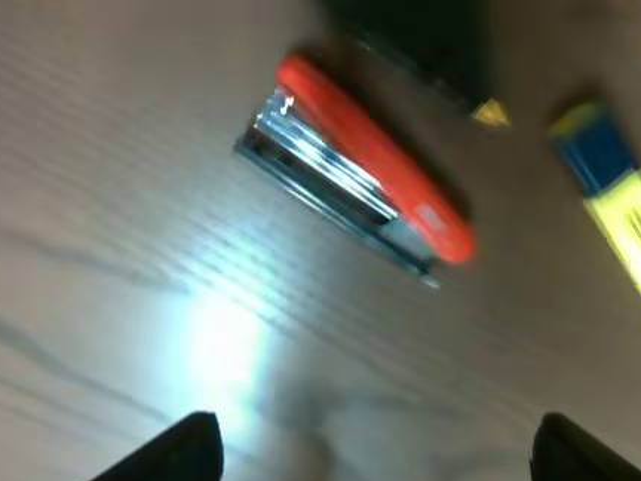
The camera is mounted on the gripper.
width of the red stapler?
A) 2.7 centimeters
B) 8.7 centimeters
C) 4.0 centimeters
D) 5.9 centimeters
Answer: C
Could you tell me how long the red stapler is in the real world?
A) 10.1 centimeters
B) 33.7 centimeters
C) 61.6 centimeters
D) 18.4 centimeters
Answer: A
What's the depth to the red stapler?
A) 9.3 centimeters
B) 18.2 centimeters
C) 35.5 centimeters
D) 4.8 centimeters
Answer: B
